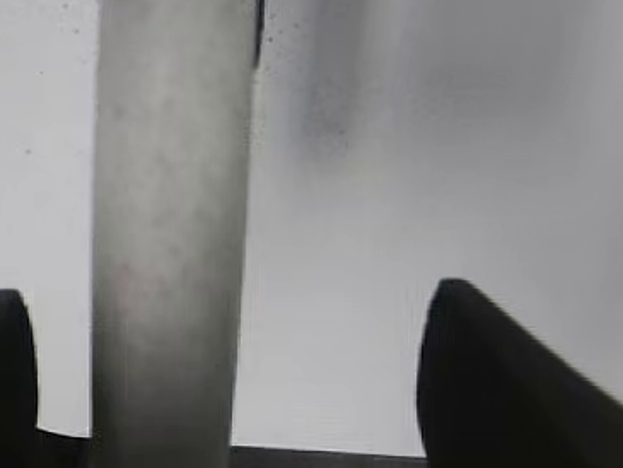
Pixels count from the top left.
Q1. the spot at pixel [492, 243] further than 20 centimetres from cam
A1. Yes.

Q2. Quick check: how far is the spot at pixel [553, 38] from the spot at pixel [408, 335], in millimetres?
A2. 107

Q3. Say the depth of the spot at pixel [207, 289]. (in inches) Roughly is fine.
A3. 4

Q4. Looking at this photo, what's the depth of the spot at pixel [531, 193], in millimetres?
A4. 260

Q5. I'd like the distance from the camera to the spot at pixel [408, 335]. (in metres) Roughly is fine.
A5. 0.29

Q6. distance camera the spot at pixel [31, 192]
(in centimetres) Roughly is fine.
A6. 25

